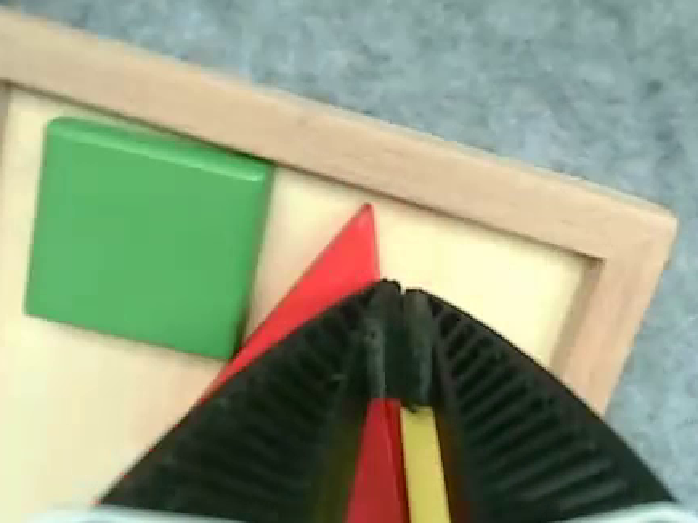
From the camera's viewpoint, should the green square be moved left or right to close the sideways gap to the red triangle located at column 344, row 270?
right
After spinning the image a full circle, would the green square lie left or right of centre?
left
